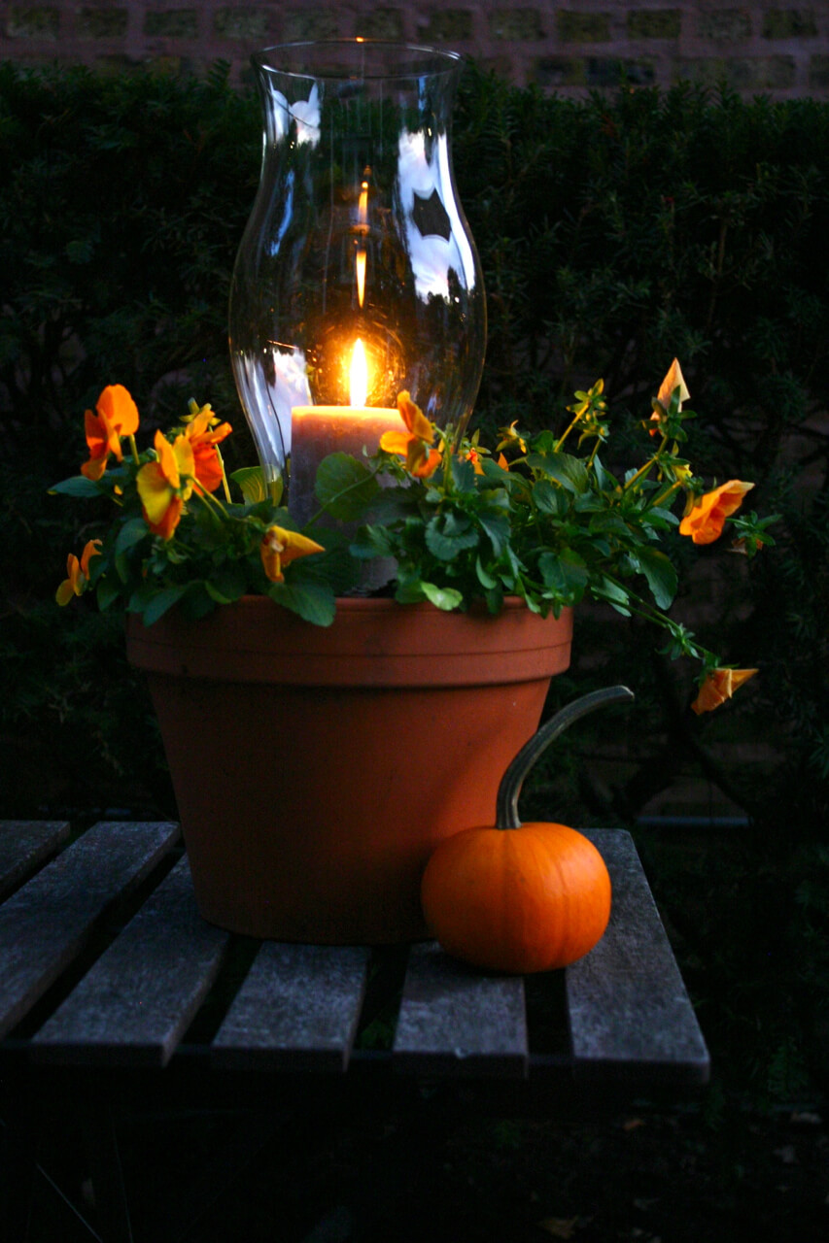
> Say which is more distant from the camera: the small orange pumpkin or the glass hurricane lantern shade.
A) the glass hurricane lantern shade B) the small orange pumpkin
A)
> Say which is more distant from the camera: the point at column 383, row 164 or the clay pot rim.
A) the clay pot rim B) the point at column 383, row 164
B)
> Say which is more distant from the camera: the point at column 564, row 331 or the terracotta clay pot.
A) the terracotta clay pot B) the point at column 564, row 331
B)
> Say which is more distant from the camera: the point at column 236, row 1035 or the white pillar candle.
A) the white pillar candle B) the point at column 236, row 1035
A)
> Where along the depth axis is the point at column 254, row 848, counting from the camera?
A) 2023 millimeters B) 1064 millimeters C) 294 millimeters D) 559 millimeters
B)
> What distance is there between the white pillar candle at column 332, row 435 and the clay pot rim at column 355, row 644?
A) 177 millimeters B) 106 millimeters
A)
